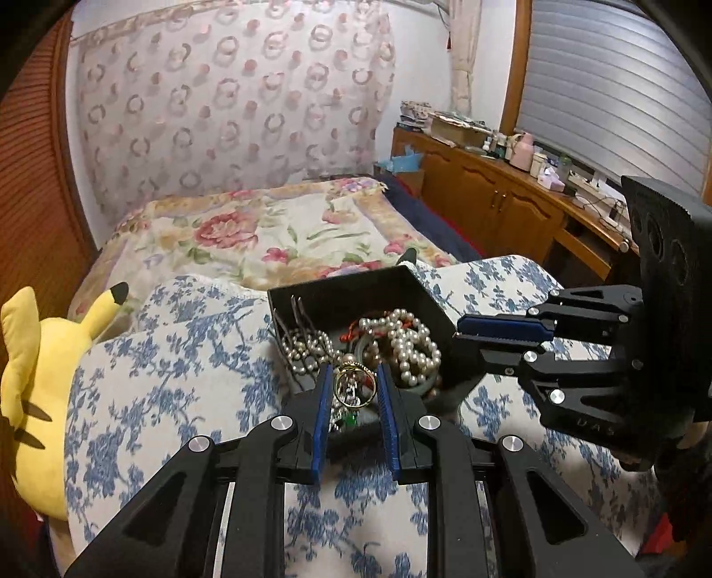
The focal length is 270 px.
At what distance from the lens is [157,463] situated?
14.5 cm

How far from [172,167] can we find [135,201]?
37.9cm

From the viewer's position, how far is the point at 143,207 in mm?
921

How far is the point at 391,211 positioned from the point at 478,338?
1.071m

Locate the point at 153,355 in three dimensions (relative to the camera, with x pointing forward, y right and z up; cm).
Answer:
(21.6, -20.2, -5.2)

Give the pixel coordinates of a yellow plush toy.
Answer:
(40, 378)

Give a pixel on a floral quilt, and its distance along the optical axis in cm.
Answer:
(267, 231), 93.1 cm

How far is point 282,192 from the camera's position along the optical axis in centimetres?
119.5

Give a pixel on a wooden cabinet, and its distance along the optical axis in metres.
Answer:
[490,200], 1.348 metres

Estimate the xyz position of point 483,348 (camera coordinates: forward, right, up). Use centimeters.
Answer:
(13.5, 6.9, -2.5)

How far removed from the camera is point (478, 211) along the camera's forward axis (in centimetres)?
144.9

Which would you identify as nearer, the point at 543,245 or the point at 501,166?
the point at 543,245

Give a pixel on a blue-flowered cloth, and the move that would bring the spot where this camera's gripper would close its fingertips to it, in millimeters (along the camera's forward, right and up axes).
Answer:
(169, 369), offset (77, -173, -28)

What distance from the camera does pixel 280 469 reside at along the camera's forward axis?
0.065 metres

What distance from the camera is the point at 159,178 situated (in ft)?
4.577

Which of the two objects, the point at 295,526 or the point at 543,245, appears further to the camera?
the point at 543,245

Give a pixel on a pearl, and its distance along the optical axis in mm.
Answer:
[405,355], 207 mm

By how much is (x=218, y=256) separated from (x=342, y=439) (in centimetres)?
80.6

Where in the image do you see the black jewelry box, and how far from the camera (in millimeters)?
[347, 289], 240 millimeters

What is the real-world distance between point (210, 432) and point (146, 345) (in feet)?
0.415

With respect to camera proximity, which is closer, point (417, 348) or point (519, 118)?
point (417, 348)

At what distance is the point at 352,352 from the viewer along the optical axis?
224 millimetres

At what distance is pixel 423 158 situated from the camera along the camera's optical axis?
173.1 centimetres
